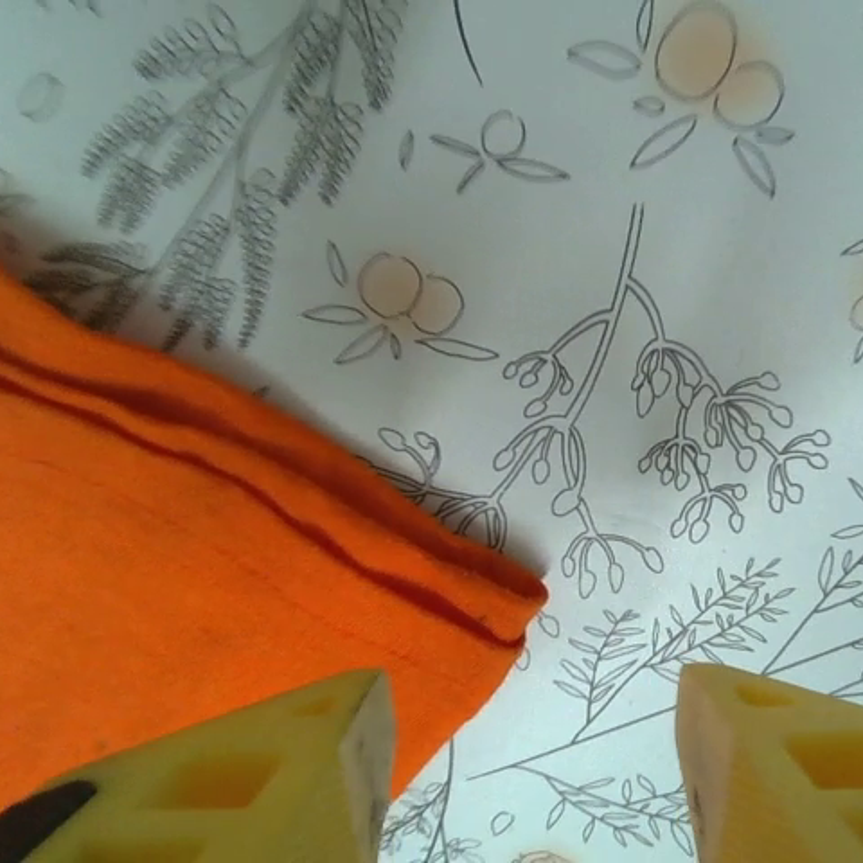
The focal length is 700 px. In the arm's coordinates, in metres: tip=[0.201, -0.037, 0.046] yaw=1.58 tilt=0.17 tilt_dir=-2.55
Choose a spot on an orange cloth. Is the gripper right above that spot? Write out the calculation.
Orange cloth: at (168, 556)
Where the gripper would land: (551, 566)
Gap right in the image ≈ -0.072 m
Gap up in the image ≈ 0.002 m
Image right, in the arm's axes = (cos(yaw), sin(yaw)) = (cos(1.58), sin(1.58)) = (-0.009, 1.000)
Image up, in the arm's axes = (-sin(yaw), cos(yaw)) = (-1.000, -0.009)
Move = gap right × image right + gap up × image up = -0.072 × (-0.009, 1.000) + 0.002 × (-1.000, -0.009) = (-0.001, -0.072) m
Target = tip + move = (0.201, -0.037) + (-0.001, -0.072) = (0.200, -0.109) m
Distance to move = √((-0.001)² + (-0.072)²) = 0.072 m
Lined up (within 0.02 m)? 0.072 ≥ 0.02, so no
